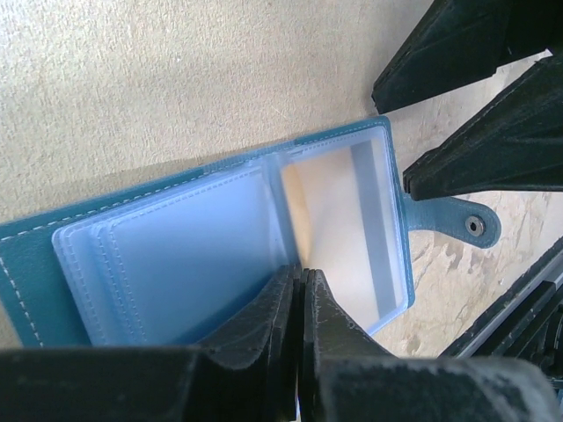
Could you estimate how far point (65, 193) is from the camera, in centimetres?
Around 11.0 centimetres.
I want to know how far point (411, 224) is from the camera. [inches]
Around 7.3 inches.
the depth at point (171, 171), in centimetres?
Around 12.6 centimetres.
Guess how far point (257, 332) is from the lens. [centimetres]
Around 8.2 centimetres.
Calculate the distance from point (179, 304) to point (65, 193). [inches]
Around 1.8 inches.
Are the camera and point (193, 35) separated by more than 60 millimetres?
Yep.
